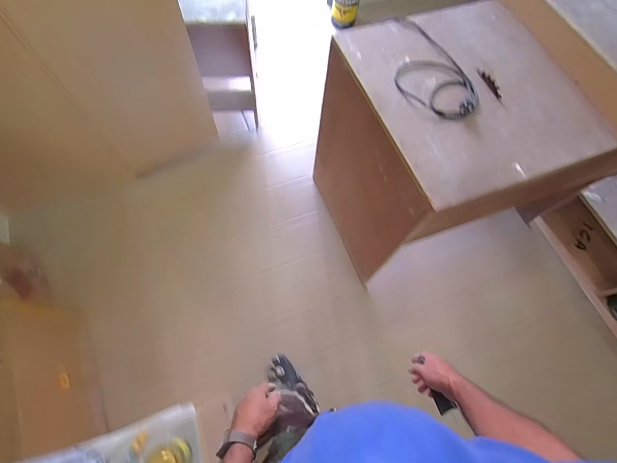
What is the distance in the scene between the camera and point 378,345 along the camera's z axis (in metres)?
1.29

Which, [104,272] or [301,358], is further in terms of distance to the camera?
[104,272]

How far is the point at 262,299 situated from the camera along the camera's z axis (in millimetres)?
1370

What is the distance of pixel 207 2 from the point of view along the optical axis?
120.2 cm

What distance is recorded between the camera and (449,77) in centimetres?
85.7

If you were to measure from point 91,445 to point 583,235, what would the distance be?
205.0 cm

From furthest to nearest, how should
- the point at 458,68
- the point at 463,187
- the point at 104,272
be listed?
1. the point at 104,272
2. the point at 458,68
3. the point at 463,187

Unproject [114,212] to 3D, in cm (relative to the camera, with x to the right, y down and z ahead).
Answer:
(-91.0, -8.6, 148.5)

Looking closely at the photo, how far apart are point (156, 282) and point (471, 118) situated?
128.6 centimetres

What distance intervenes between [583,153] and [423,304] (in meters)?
1.45

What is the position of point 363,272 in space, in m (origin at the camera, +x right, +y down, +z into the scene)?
(0.227, 0.170, 1.318)

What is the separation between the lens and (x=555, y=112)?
2.650 feet

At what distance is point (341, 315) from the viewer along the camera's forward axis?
4.426 ft

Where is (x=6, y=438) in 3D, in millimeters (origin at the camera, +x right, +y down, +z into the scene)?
(-760, 521, 797)

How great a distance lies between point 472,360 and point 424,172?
1.68 meters

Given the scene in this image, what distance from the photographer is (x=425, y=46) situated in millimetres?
903

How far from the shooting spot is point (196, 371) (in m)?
1.24

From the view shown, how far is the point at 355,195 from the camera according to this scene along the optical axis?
1.13 meters

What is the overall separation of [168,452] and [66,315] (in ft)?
2.89

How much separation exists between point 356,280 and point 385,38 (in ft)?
2.97

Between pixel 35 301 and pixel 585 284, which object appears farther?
pixel 585 284

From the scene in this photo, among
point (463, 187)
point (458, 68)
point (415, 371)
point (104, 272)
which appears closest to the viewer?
point (415, 371)

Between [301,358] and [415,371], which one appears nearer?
[415,371]
